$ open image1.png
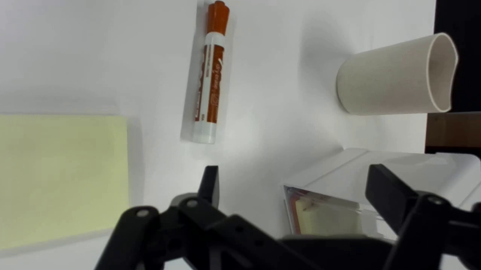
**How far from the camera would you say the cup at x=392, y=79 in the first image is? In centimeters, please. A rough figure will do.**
28

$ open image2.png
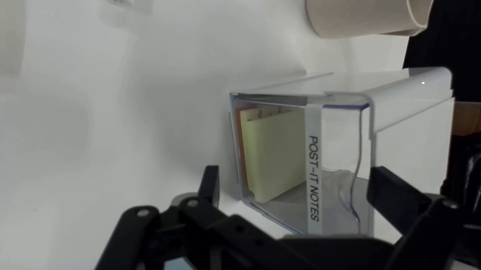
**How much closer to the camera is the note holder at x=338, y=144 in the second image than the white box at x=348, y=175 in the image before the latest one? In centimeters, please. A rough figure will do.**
11

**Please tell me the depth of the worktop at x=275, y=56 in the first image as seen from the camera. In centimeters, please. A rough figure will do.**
28

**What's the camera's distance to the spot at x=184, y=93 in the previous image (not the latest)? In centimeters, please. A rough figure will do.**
23

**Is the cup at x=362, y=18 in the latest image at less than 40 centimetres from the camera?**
yes

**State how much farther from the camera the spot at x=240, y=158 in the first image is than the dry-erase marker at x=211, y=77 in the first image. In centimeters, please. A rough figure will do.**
4

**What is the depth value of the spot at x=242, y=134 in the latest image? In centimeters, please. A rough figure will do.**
24

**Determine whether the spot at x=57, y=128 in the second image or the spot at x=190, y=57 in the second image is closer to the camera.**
spot at x=57, y=128 in the second image

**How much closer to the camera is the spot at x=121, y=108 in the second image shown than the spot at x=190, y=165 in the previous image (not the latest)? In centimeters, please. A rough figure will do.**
3

